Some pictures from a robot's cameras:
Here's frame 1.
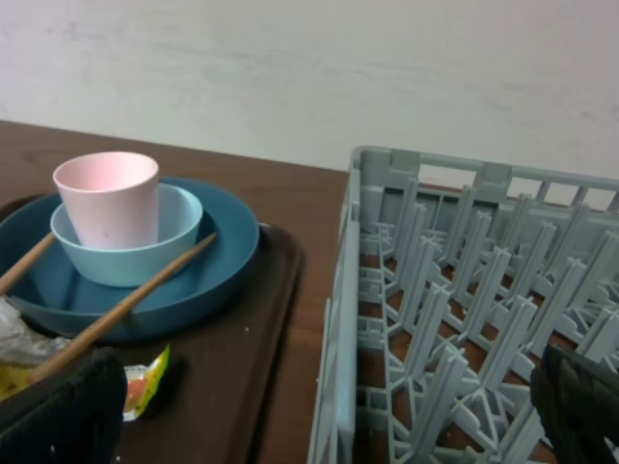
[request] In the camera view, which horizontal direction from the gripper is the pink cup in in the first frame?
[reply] left
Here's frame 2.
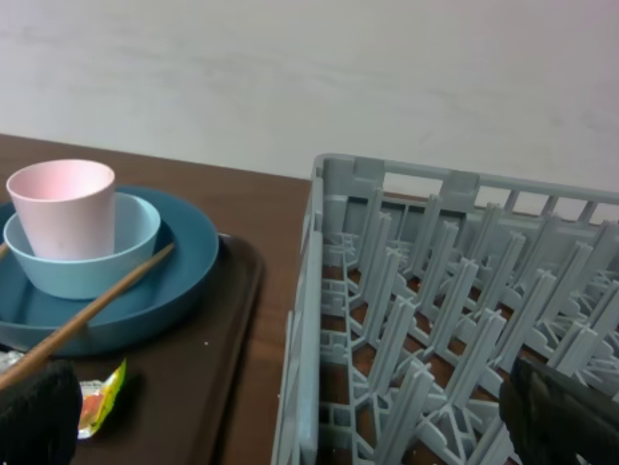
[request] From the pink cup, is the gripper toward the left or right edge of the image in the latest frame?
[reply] right
